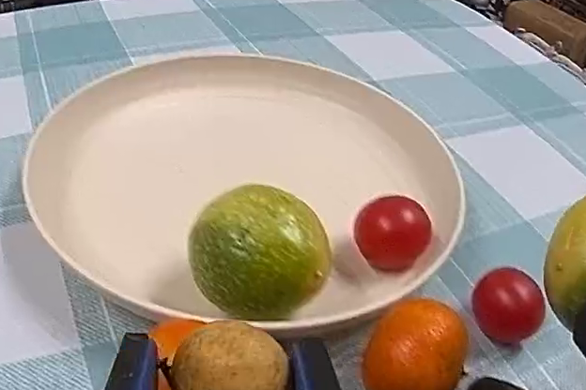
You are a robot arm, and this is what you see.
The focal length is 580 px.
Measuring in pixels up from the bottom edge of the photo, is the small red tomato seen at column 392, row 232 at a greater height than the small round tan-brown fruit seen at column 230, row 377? yes
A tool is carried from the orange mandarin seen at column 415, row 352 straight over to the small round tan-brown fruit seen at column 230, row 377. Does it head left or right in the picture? left
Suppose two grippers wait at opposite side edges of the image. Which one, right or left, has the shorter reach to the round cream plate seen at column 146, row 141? left
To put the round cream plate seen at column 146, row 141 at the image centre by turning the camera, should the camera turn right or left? left
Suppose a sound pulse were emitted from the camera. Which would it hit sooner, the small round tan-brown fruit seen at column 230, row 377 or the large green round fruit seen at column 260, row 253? the small round tan-brown fruit
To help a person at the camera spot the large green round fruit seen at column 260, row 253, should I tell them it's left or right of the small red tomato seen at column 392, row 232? left
